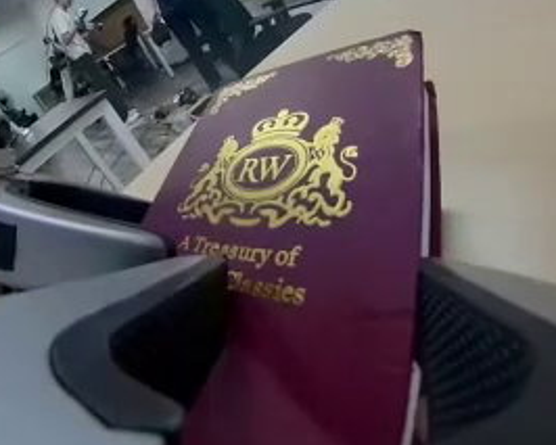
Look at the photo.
Query: Give an estimate of the distance between the surface at x=38, y=180 and the surface at x=504, y=166.
Result: Roughly 29.1 cm.
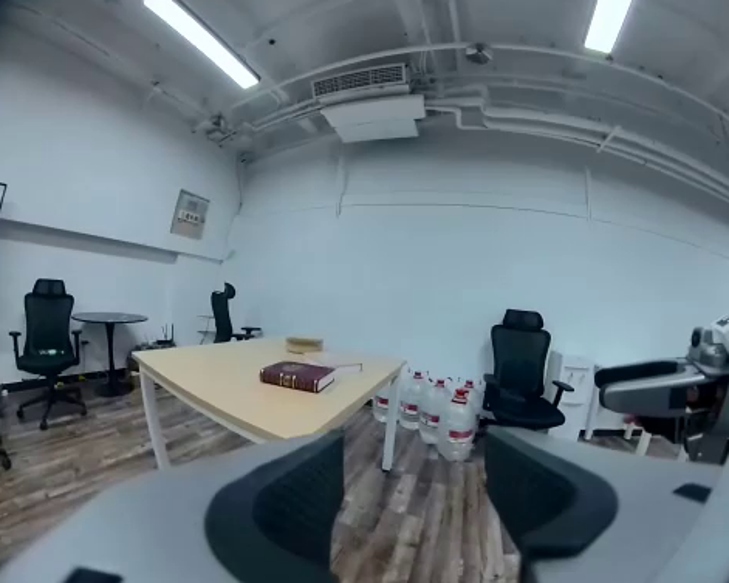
Query: Give an estimate of the distance between the surface at x=257, y=328 and the surface at x=437, y=255.
Result: Roughly 231.1 cm.
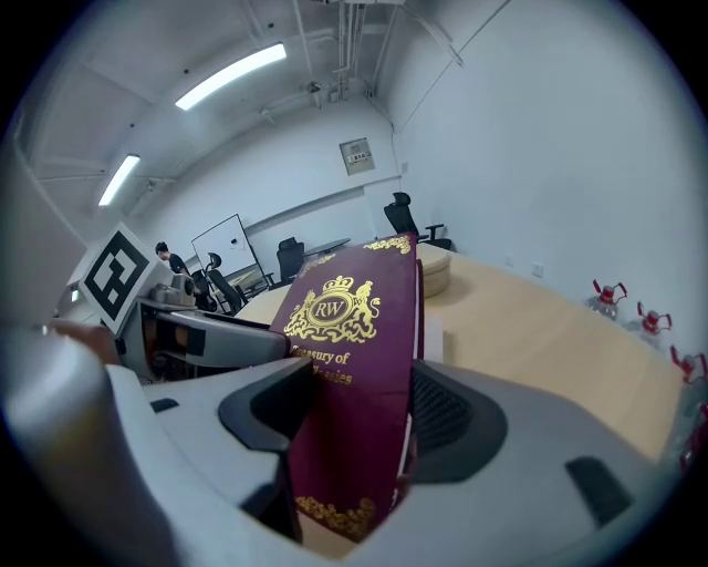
Query: Give an estimate of the distance between the surface at x=472, y=299 and the surface at x=272, y=158.
Result: Roughly 320.1 cm.
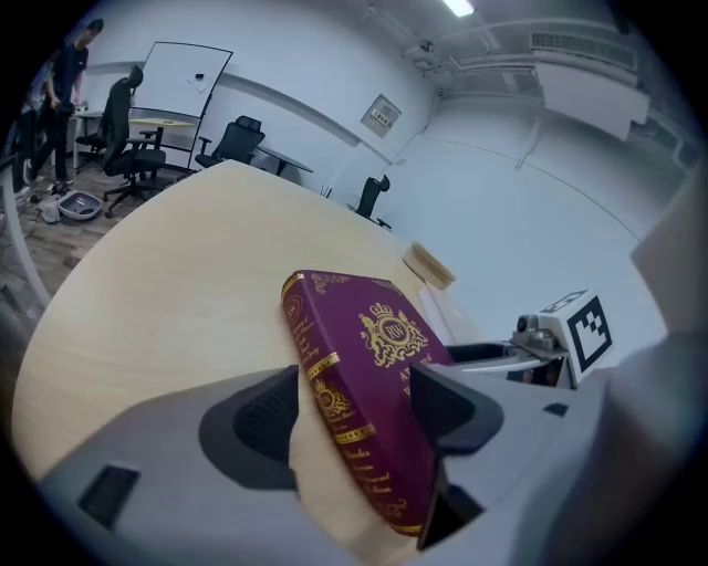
Query: Give an estimate of the distance between the surface at x=371, y=239 and the surface at x=410, y=154.
Result: Roughly 264.6 cm.
